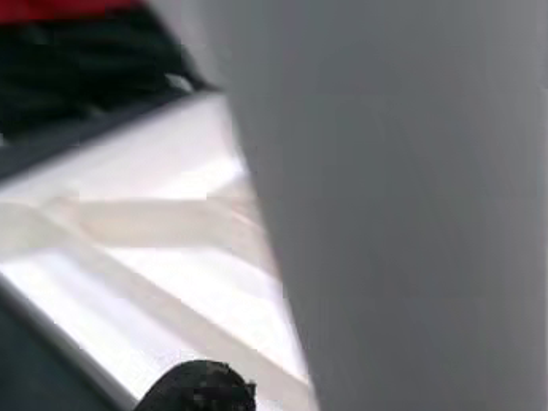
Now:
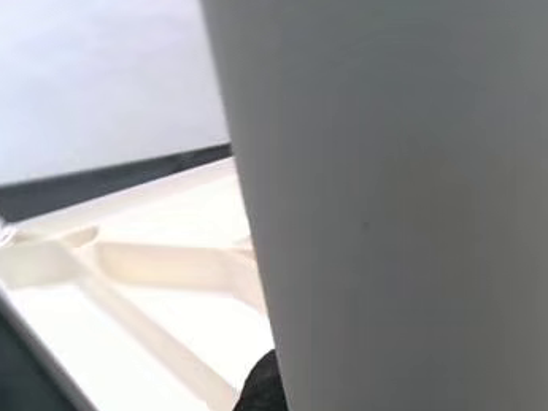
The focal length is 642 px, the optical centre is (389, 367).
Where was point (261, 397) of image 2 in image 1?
on the gripper
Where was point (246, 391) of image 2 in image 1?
on the gripper
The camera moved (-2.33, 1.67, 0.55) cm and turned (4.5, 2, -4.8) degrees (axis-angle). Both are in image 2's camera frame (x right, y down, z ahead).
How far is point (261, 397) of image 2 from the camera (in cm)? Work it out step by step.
Same point in image 1: it moves with the camera, so can't triangulate
Depth by eye ≈ 7.7 cm
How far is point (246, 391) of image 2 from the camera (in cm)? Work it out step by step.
Same point in image 1: it moves with the camera, so can't triangulate
Depth by eye ≈ 8.0 cm
